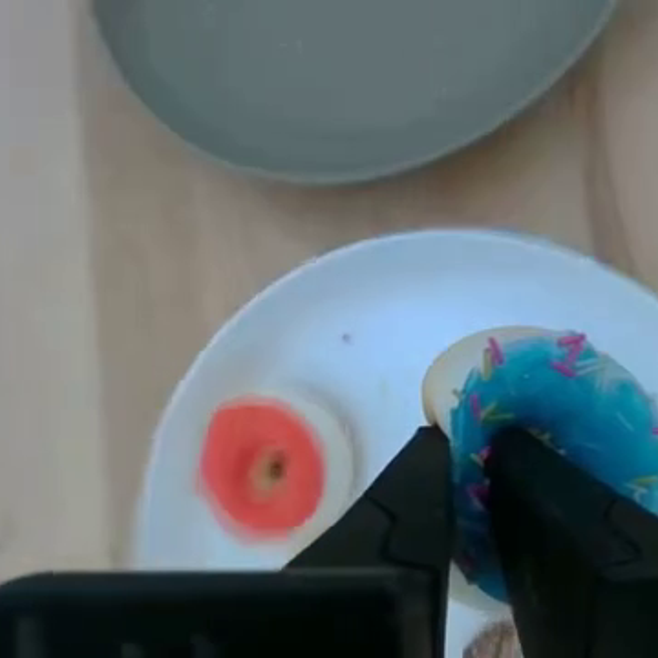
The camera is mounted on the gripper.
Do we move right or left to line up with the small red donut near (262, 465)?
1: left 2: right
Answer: 1
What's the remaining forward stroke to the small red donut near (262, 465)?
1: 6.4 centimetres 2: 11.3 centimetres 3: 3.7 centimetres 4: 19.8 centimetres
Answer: 1
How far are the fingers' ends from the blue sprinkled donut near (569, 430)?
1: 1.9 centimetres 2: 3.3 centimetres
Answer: 1
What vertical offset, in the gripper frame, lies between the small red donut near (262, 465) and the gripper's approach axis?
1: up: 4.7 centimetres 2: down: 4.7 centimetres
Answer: 2
